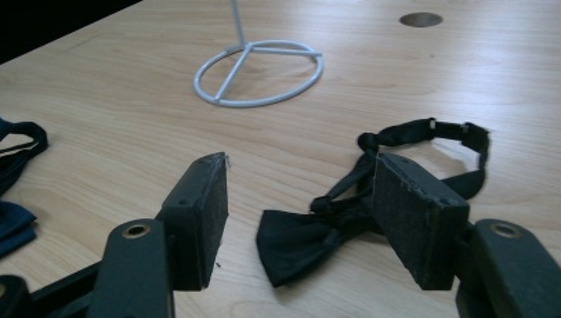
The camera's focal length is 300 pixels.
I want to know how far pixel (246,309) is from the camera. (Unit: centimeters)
Around 14.5 cm.

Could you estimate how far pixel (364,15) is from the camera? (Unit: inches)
Around 15.6 in.

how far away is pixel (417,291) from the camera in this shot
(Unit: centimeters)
Around 14.2 cm.

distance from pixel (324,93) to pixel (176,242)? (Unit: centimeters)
Around 22.8 cm.

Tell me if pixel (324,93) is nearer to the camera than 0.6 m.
Yep.

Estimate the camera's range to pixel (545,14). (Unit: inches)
Around 13.1 in.

